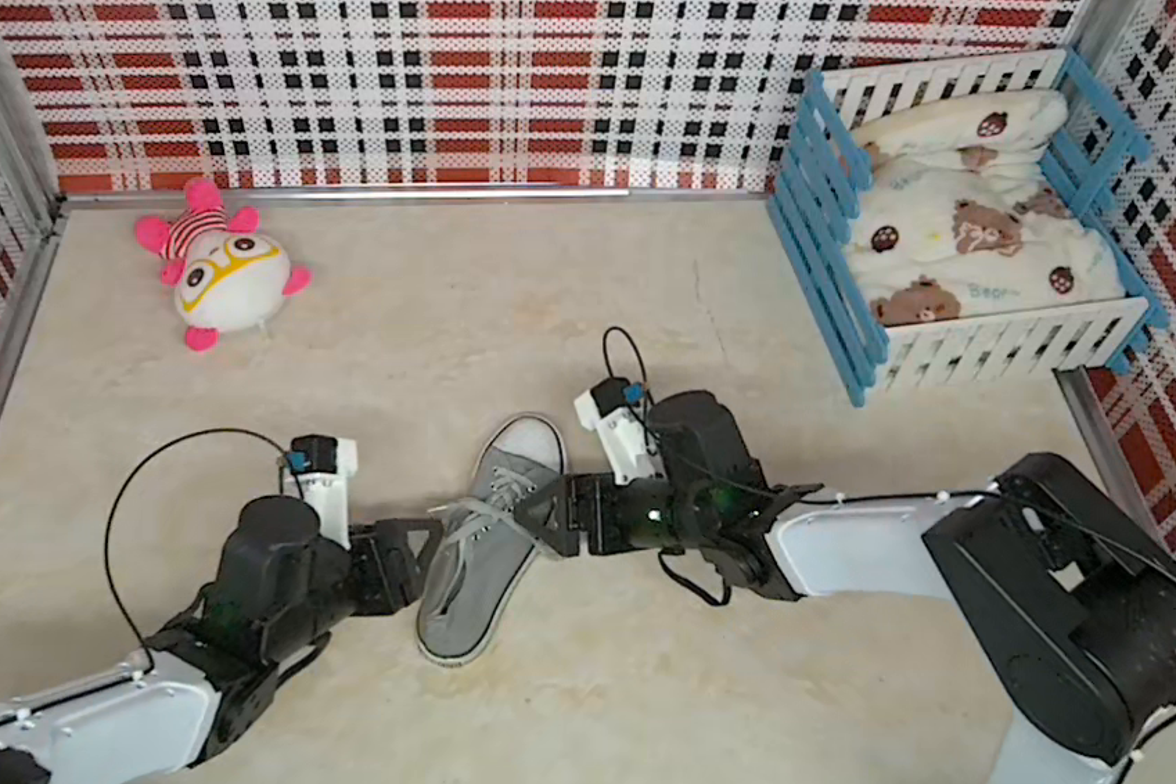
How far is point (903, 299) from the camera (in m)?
1.03
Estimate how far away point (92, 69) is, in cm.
116.6
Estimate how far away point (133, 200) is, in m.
1.28
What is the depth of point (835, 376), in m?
1.07
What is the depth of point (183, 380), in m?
1.08
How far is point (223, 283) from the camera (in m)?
1.06
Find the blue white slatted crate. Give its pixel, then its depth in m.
(921, 359), 1.021 m
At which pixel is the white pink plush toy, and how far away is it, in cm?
(223, 272), 106.1 cm
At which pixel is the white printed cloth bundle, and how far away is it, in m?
(956, 214), 1.063 m
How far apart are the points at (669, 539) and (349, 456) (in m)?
0.27
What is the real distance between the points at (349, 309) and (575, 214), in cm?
31.6
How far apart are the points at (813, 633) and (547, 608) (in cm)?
24.0
